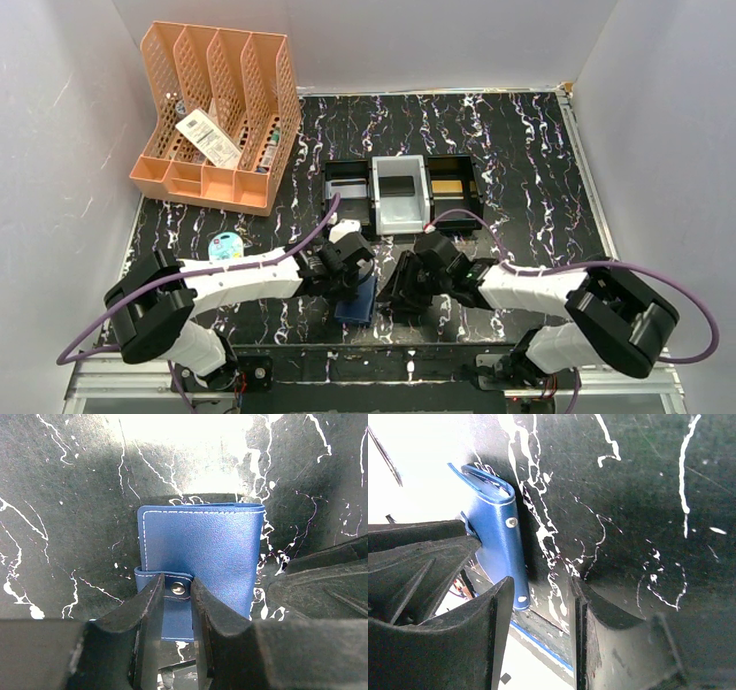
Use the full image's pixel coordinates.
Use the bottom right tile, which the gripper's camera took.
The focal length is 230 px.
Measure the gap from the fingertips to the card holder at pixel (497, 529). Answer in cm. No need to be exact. 4cm
